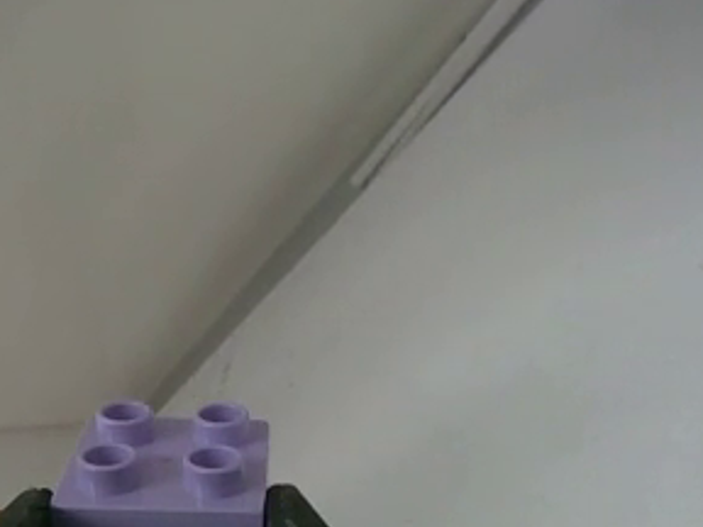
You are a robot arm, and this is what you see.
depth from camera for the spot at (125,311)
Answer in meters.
Roughly 0.682 m.
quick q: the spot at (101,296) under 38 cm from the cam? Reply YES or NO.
NO
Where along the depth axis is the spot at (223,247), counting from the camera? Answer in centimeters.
It's 64.5 cm away.
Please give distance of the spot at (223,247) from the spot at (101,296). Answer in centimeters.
I get 9.2 cm.
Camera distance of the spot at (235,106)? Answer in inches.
Depth: 20.3 in.
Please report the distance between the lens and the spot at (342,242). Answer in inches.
22.8 in or so.
